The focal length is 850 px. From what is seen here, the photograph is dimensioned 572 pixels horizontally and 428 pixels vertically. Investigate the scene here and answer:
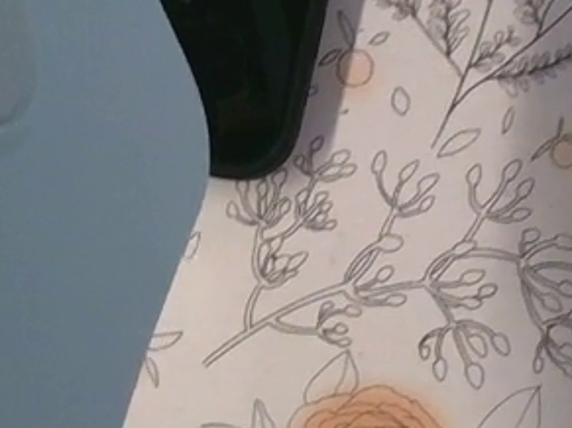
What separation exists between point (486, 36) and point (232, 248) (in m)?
0.08

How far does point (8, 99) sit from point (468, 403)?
0.15m

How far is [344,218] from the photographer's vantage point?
205mm

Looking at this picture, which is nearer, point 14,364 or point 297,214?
point 14,364

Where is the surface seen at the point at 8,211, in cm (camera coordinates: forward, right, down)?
(7.9, -2.4, 0.0)

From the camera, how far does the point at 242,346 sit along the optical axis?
207 millimetres

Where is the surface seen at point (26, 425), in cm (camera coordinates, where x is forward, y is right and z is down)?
(7.5, -2.2, 1.8)

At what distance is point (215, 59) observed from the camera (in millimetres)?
202

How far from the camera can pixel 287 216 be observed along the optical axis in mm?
207

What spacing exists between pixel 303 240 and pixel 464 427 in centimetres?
5.9

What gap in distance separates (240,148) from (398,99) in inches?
1.56

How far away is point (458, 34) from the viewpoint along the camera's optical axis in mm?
202

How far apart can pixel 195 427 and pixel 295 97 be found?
0.272ft

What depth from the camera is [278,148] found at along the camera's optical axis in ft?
0.65

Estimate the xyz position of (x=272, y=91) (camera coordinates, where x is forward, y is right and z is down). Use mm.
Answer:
(200, -3, -29)

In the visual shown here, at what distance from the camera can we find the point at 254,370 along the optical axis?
0.21 metres

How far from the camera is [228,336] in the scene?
0.683ft

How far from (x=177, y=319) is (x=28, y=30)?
0.429ft

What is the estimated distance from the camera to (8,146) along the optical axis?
0.08 m
